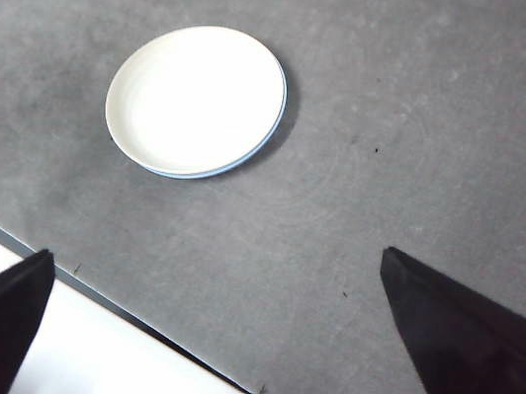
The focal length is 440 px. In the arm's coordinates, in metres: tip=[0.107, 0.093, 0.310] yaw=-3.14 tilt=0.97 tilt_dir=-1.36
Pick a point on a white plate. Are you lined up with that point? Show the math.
White plate: at (194, 101)
Where the gripper would land if it went straight down: (319, 381)
Gap right in the image ≈ -0.109 m
Gap up in the image ≈ 0.292 m
Image right, in the arm's axes = (cos(yaw), sin(yaw)) = (cos(-3.14), sin(-3.14)) = (-1.000, -0.002)
Image up, in the arm's axes = (-sin(yaw), cos(yaw)) = (0.002, -1.000)
Move = gap right × image right + gap up × image up = -0.109 × (-1.000, -0.002) + 0.292 × (0.002, -1.000) = (0.110, -0.292) m
Target = tip + move = (0.107, 0.093) + (0.110, -0.292) = (0.217, -0.199) m
Distance to move = √(0.110² + (-0.292)²) = 0.312 m
Lined up (within 0.02 m)? 0.312 ≥ 0.02, so no
